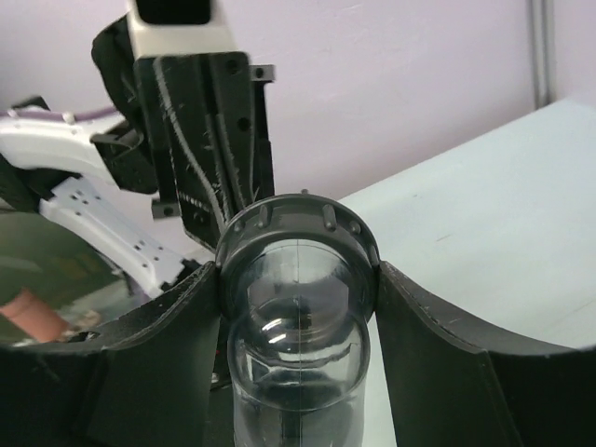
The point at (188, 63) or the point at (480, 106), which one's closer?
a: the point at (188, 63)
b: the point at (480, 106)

a

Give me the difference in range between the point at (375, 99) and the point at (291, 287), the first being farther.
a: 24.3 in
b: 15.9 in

a

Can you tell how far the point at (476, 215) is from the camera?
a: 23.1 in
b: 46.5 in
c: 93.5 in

a

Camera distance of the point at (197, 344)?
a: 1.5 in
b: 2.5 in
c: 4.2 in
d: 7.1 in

c

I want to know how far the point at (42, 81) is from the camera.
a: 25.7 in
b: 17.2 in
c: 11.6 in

a

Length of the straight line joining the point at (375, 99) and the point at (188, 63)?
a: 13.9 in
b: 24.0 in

b

